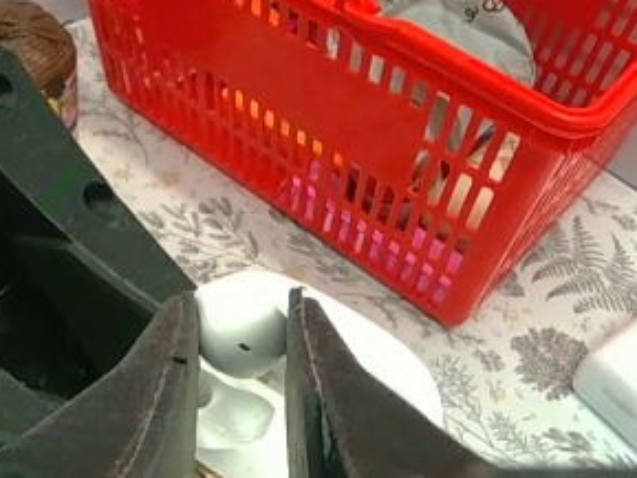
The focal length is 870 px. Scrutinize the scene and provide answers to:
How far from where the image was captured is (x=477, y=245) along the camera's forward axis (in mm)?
561

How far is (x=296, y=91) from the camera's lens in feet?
1.913

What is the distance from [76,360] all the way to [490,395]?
0.447 m

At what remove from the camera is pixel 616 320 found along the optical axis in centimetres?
67.5

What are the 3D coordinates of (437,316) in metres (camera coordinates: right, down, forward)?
(0.085, 0.056, 0.640)

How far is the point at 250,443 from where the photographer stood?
16.3cm

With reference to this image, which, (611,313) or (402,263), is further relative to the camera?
(611,313)

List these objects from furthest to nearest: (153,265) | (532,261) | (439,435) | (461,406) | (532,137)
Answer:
1. (532,261)
2. (461,406)
3. (532,137)
4. (153,265)
5. (439,435)

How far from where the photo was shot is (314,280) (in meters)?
0.662

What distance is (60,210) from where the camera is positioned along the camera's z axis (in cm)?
18.3

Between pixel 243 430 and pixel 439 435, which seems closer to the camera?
pixel 439 435

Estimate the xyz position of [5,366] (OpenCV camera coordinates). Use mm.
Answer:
(-74, 30, 200)

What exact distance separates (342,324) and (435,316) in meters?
0.489

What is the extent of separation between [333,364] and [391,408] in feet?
0.050

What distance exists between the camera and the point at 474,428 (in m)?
0.598

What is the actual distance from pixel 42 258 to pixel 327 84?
0.388 metres

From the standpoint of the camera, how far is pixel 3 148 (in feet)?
0.589

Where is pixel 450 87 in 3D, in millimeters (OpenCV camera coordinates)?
(72, -83, 477)

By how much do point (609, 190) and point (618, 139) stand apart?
3.94 inches

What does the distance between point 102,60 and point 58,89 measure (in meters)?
0.112

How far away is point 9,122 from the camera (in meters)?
0.182

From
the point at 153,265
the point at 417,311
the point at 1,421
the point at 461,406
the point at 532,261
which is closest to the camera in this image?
the point at 1,421

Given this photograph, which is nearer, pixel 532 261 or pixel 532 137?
pixel 532 137
